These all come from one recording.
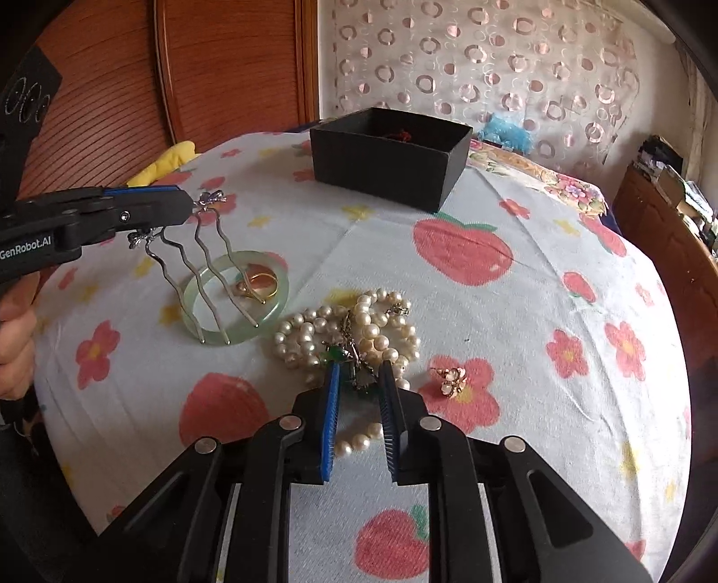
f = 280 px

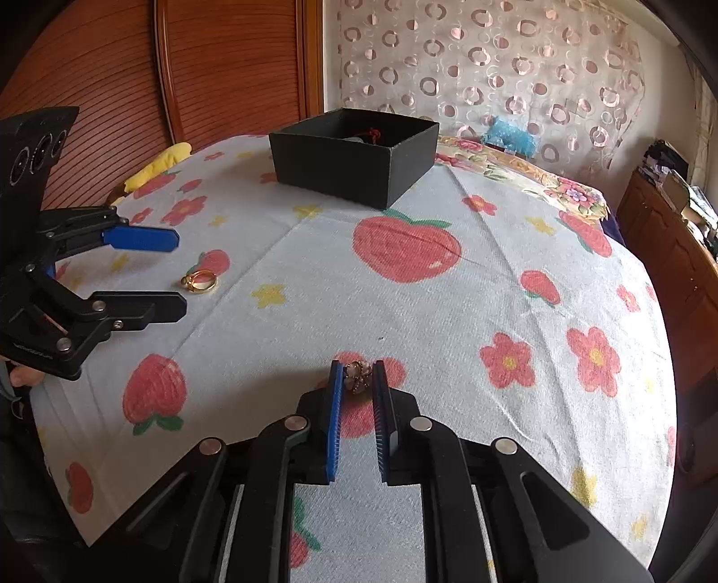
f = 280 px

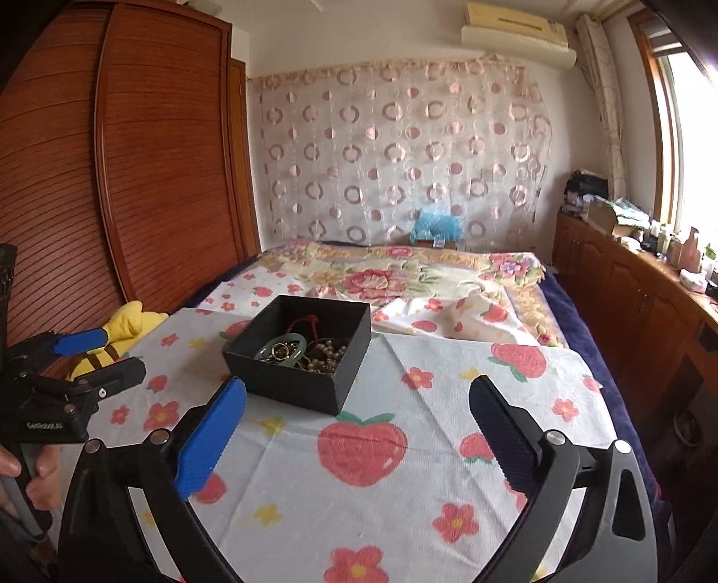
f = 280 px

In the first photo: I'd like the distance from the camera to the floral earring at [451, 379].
11.8 centimeters
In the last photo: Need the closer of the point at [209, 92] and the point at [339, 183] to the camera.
the point at [209, 92]
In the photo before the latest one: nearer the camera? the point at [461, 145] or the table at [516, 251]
the table at [516, 251]
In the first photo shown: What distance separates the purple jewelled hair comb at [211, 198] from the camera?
13.7 centimeters
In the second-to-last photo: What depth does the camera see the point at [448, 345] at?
14.0 centimeters
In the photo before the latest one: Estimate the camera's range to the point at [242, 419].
11.4 centimeters
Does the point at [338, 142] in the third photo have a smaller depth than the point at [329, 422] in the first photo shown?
no
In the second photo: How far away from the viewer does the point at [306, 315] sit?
15.3 centimeters
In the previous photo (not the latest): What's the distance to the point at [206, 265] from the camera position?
18.1 centimeters
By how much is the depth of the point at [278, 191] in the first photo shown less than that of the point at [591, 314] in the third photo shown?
96.6 centimeters
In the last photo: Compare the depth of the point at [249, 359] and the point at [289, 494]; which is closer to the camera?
the point at [289, 494]
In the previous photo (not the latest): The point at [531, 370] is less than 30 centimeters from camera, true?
yes
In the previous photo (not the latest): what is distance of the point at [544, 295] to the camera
16.3 centimeters
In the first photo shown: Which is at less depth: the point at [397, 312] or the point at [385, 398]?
the point at [385, 398]
